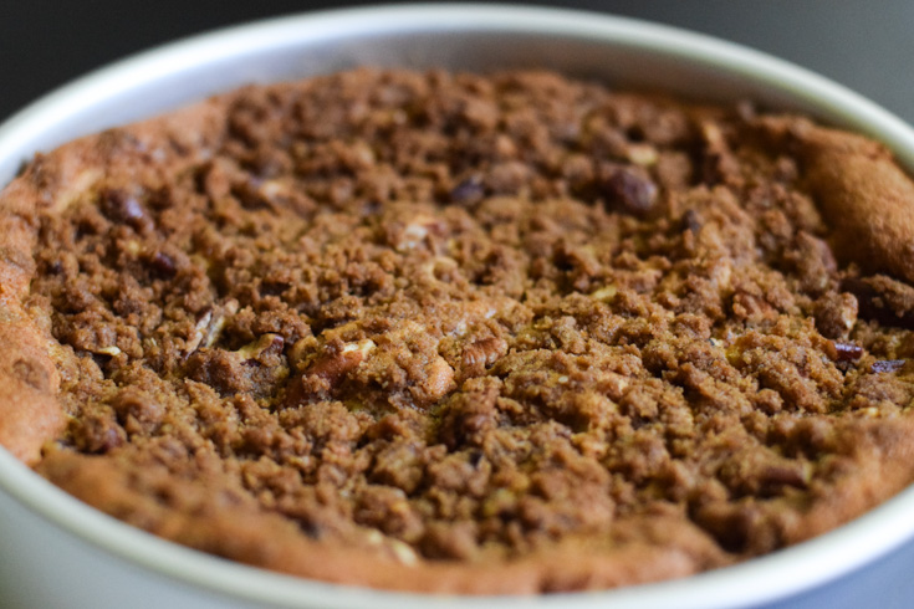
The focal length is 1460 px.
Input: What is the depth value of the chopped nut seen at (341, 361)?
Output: Around 0.342 meters.
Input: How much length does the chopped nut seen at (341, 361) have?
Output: Around 0.017 meters, longest side.
